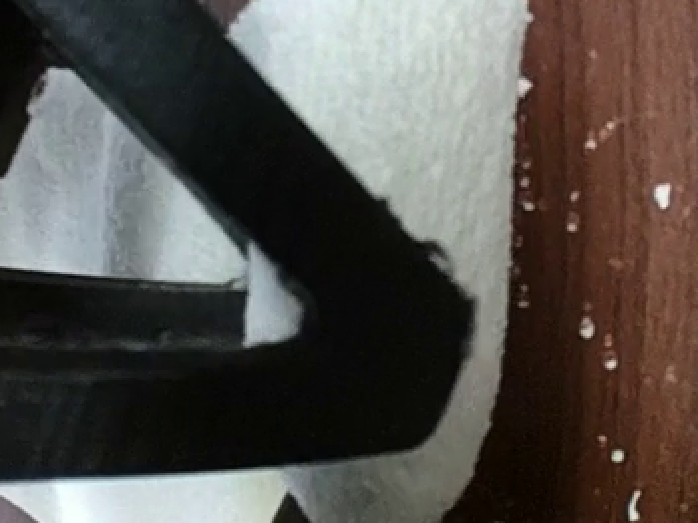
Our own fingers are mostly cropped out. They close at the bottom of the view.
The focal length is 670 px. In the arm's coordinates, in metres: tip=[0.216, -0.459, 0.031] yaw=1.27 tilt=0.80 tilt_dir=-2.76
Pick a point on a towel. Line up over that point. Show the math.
Towel: pixel (410, 72)
Going straight down, the gripper lands at: (371, 518)
Error right in the picture ≈ 0.007 m
Error up in the picture ≈ 0.067 m
Picture right, in the arm's axes = (cos(yaw), sin(yaw)) = (cos(1.27), sin(1.27)) = (0.296, 0.955)
Picture up, in the arm's axes = (-sin(yaw), cos(yaw)) = (-0.955, 0.296)
Move = error right × picture right + error up × picture up = 0.007 × (0.296, 0.955) + 0.067 × (-0.955, 0.296) = (-0.062, 0.027) m
Target = tip + move = (0.216, -0.459) + (-0.062, 0.027) = (0.154, -0.432) m
Distance to move = √((-0.062)² + 0.027²) = 0.068 m
Lined up before moving (within 0.02 m)? 0.068 ≥ 0.02, so no
